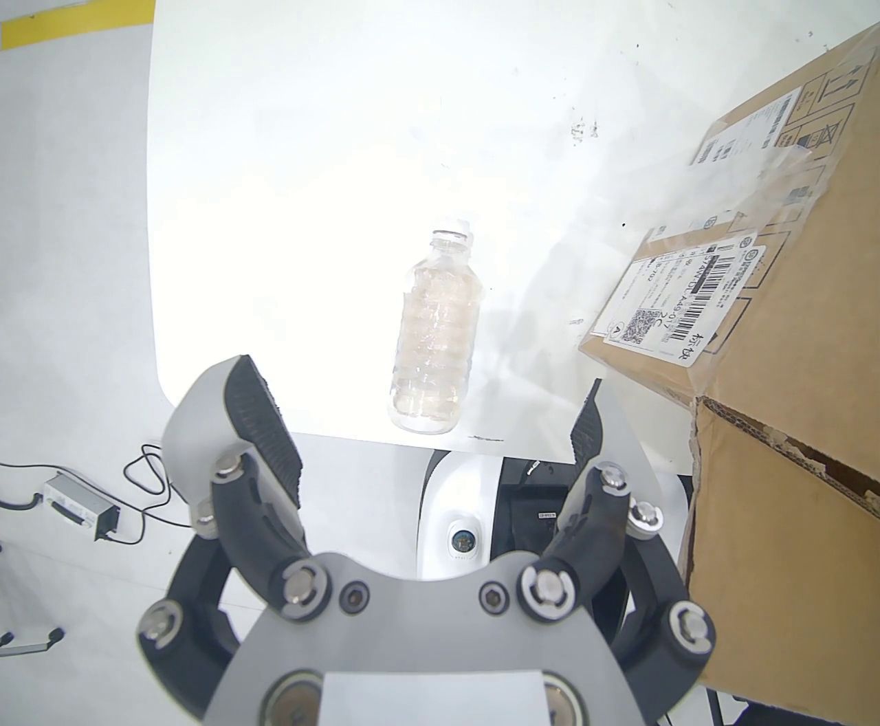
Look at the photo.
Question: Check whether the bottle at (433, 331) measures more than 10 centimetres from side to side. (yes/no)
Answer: no

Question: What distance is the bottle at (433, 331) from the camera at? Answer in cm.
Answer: roughly 27.1 centimetres

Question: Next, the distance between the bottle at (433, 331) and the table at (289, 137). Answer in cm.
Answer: roughly 22.5 centimetres

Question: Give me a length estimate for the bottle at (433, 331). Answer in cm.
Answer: roughly 20.2 centimetres

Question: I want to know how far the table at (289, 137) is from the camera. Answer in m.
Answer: roughly 0.291 metres

